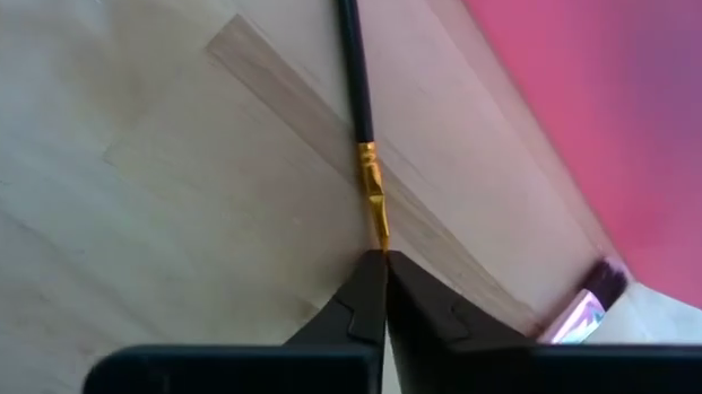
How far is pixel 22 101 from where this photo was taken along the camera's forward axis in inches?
2.35

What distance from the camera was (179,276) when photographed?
0.241ft

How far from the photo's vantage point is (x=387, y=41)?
87 mm

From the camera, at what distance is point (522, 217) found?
114 mm

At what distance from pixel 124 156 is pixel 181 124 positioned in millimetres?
12

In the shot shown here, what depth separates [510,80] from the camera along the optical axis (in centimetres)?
10.5

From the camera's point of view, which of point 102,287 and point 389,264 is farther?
point 389,264

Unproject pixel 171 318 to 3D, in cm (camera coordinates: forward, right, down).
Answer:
(7.4, -3.7, 2.5)

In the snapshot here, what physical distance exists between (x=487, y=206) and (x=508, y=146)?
0.019 metres

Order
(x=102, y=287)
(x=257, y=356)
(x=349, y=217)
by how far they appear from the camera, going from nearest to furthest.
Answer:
(x=257, y=356)
(x=102, y=287)
(x=349, y=217)

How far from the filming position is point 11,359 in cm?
6.3

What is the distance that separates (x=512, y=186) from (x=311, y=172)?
64 mm

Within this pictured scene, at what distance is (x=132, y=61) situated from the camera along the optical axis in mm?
66

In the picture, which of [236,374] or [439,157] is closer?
[236,374]

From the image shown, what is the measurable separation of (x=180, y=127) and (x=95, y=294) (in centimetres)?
3.5

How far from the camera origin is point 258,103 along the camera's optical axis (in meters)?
0.076

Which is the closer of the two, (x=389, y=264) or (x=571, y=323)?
(x=389, y=264)

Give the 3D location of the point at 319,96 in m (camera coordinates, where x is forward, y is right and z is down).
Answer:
(0.081, -0.007, -0.022)

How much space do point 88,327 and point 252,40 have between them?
6.4cm

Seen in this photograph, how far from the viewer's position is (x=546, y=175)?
0.383ft

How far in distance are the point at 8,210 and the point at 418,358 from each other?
7.7 cm

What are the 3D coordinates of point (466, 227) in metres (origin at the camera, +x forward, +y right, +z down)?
(0.105, 0.033, 0.009)

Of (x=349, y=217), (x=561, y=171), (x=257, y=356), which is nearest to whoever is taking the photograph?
(x=257, y=356)
